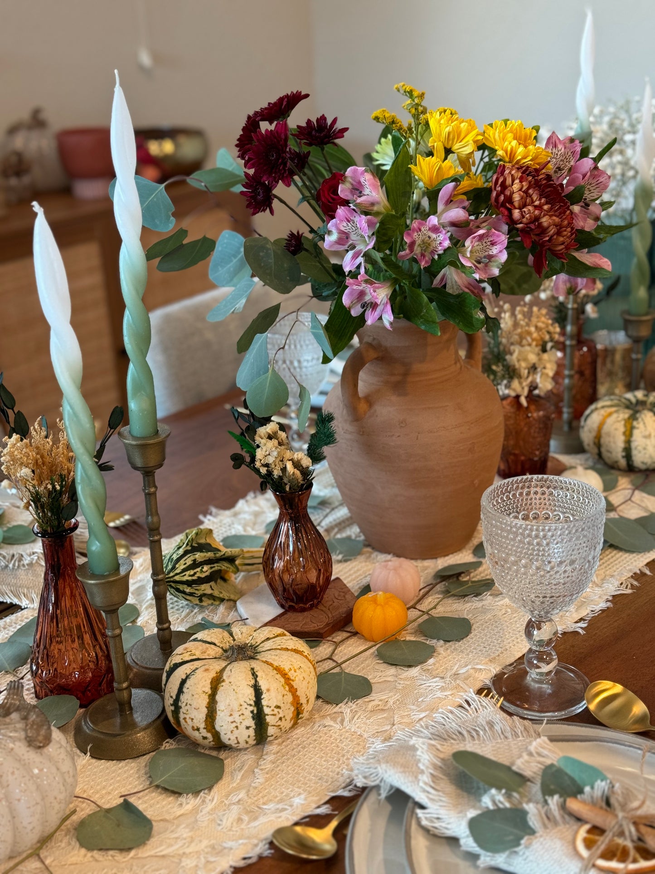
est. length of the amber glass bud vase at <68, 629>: 4.4 inches
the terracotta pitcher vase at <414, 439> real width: 7.2 inches
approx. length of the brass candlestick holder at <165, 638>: 6.9 inches
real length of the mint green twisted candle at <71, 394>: 8.7 inches
